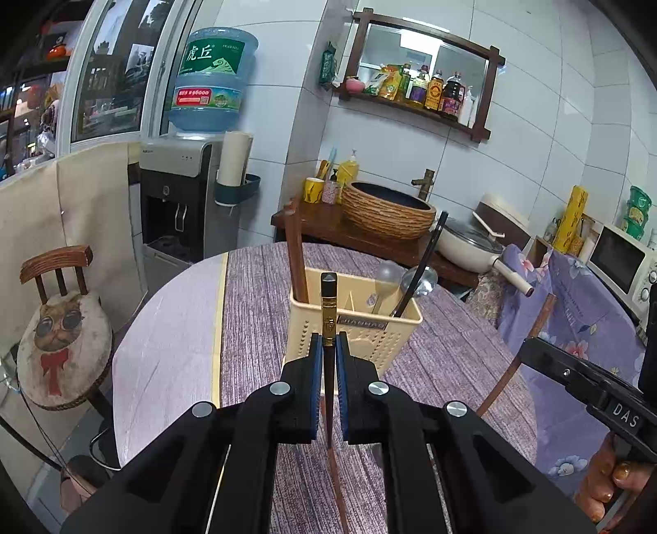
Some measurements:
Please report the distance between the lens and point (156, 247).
0.79 metres.

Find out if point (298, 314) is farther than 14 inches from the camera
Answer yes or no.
No.

